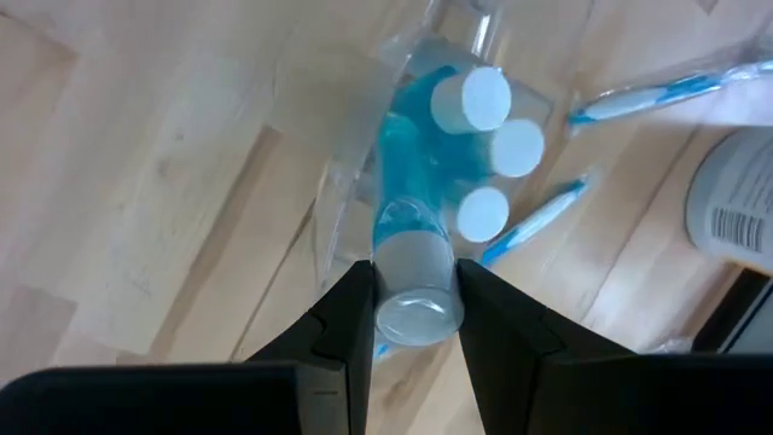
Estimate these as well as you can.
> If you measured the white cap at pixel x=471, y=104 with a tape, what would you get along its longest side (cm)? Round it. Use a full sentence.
The estimated length of the white cap at pixel x=471, y=104 is 3 centimeters.
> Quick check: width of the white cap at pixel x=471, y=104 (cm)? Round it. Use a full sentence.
The width of the white cap at pixel x=471, y=104 is 2 centimeters.
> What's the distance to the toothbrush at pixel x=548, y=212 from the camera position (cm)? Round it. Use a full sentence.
Relative to the camera, the toothbrush at pixel x=548, y=212 sits at a depth of 27 centimeters.
